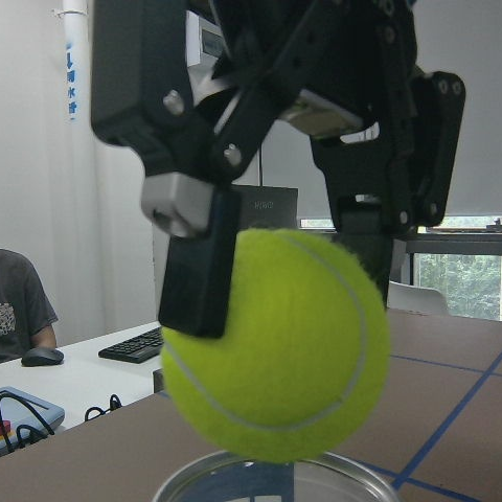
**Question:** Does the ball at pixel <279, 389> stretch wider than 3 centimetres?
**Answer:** yes

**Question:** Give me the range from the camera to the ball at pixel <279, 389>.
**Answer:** approximately 12.4 centimetres

